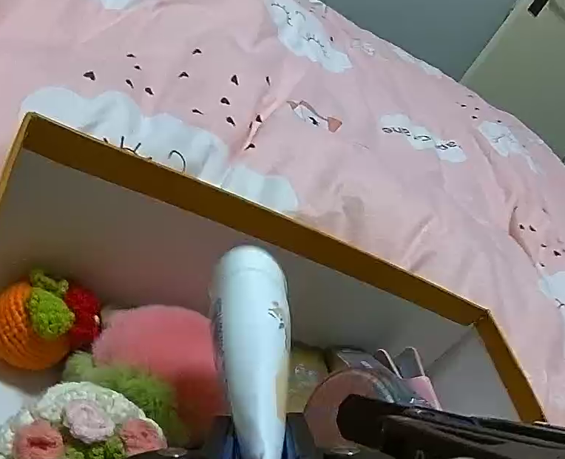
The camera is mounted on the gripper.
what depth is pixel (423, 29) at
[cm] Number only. 208.5
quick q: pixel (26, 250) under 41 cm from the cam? Yep.
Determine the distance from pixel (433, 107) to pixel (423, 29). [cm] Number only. 124.3
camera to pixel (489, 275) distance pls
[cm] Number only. 45.2
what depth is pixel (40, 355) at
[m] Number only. 0.220
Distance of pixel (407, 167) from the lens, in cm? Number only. 69.6
